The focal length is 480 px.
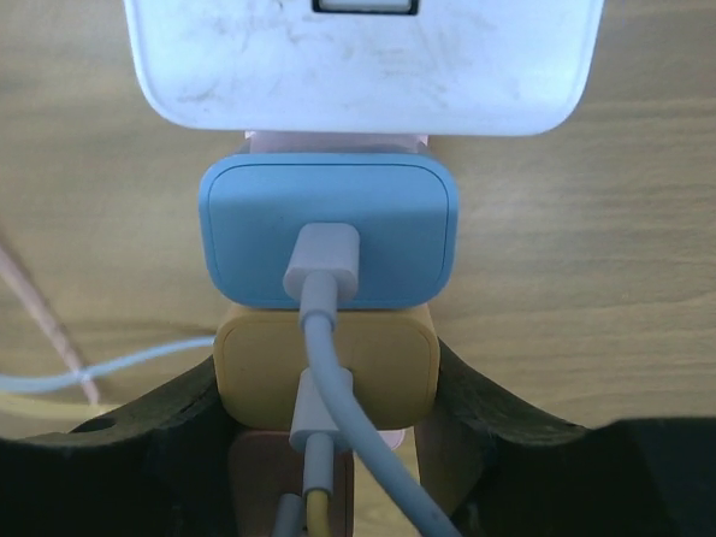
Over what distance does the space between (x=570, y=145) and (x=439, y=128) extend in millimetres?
86

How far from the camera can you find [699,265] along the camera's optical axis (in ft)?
0.528

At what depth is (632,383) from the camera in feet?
0.617

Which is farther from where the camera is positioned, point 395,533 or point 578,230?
point 395,533

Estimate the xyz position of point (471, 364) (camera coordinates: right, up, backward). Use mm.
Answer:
(45, -38, -188)

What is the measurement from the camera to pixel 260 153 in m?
0.083

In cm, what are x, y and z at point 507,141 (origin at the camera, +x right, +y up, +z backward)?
(4.5, 3.9, -14.5)

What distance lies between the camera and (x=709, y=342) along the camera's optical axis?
0.176 meters

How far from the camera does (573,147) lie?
0.144 metres

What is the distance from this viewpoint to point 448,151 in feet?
0.483

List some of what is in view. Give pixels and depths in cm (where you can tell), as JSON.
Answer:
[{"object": "yellow plug", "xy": [258, 384], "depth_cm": 9.5}, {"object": "strip", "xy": [335, 139]}, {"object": "white adapter", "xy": [365, 53], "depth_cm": 7.3}, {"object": "blue plug", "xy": [330, 239], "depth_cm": 8.3}, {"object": "pink plug", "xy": [258, 488], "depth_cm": 10.2}]

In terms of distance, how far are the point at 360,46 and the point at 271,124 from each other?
1.8cm

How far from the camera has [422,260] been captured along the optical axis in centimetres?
8.9

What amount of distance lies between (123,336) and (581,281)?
0.582ft

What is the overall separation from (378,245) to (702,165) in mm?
119

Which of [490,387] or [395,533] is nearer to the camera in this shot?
[490,387]

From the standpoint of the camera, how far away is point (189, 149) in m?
0.152

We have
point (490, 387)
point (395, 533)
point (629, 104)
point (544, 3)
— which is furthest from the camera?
point (395, 533)
